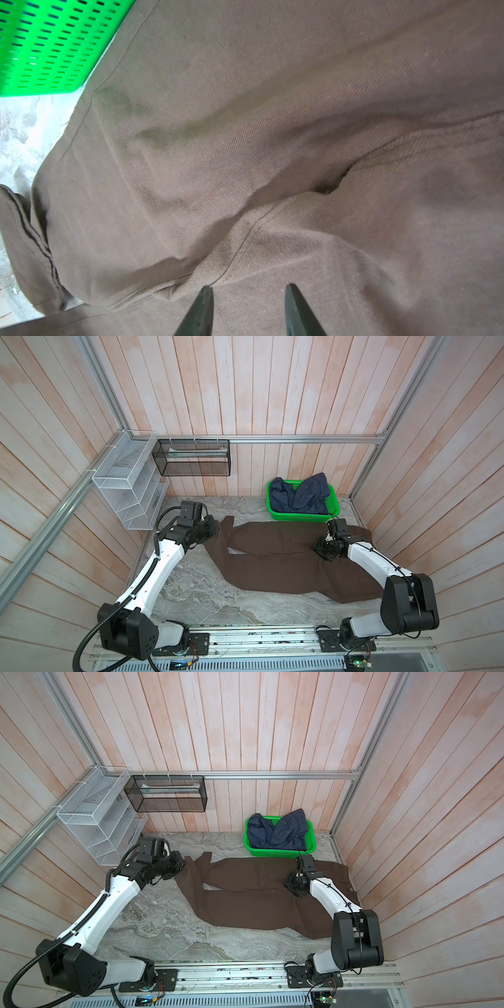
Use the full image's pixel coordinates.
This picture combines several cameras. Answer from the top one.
(1) How far would the fingers have to move in a straight line to touch the green basket located at <30, 46>?
(A) 123 mm (B) 226 mm (C) 66 mm (D) 36 mm
Solution: B
